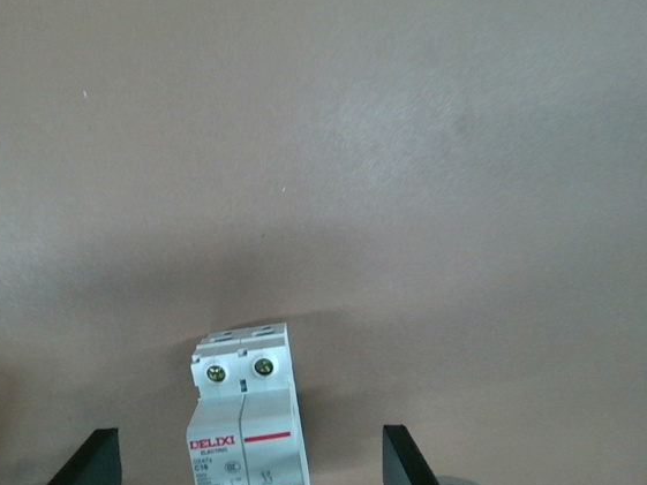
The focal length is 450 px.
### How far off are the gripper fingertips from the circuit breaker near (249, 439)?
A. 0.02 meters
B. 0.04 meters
A

